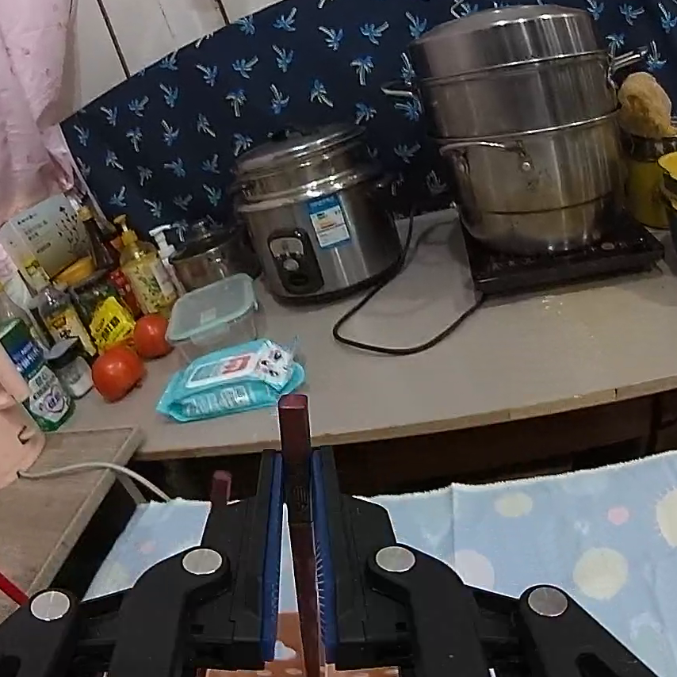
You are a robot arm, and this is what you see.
1. Teleop here, how wide is the rice cooker so I can set the jaws?
9.1in
2. Compare the wipes pack with the blue dotted cloth: which one is closer to the camera?
the blue dotted cloth
3. Camera distance of the steamer pot?
19.3in
4. I want to know how far the counter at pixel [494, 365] is from the camera.
20.2in
